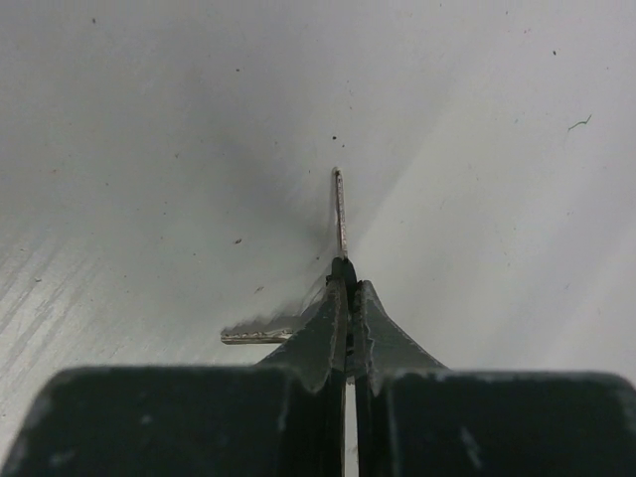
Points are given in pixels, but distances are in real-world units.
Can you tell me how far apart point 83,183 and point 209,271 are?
0.044 m

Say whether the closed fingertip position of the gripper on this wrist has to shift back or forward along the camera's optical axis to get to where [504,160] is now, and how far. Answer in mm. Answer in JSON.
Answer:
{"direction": "forward", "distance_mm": 34}

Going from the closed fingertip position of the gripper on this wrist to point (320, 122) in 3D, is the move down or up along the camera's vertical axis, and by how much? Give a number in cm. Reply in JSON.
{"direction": "up", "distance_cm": 5.4}

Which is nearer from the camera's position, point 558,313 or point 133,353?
point 133,353

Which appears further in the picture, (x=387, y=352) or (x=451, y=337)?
(x=451, y=337)

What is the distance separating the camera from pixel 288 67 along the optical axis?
0.126m

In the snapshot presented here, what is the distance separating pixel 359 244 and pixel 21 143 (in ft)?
0.348

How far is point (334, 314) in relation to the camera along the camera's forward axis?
10.8cm

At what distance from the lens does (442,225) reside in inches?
7.14

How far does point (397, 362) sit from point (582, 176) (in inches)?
7.61

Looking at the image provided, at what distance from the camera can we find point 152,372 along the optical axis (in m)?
0.036

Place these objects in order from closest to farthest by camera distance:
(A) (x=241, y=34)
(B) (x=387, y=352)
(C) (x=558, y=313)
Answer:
(B) (x=387, y=352)
(A) (x=241, y=34)
(C) (x=558, y=313)

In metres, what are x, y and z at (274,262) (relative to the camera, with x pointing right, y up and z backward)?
(-0.015, -0.008, -0.151)

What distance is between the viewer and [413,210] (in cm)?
17.0

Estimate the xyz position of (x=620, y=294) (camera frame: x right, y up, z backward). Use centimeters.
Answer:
(22.4, -4.2, -29.7)

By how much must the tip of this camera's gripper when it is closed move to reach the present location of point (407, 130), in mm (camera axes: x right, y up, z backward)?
(21, 56, -5)

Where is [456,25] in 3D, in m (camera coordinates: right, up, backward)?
(0.048, 0.074, -0.145)

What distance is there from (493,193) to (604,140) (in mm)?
81

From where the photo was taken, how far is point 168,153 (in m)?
0.121

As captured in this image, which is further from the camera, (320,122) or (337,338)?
(320,122)

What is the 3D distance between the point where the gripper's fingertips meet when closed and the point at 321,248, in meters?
0.019

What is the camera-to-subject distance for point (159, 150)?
120mm

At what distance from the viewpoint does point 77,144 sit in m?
0.111

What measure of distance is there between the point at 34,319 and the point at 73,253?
21 mm

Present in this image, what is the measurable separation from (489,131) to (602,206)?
11.7cm

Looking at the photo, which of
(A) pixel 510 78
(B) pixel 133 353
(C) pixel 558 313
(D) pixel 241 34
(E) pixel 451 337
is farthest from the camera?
(C) pixel 558 313

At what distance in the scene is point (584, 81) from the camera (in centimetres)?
18.7
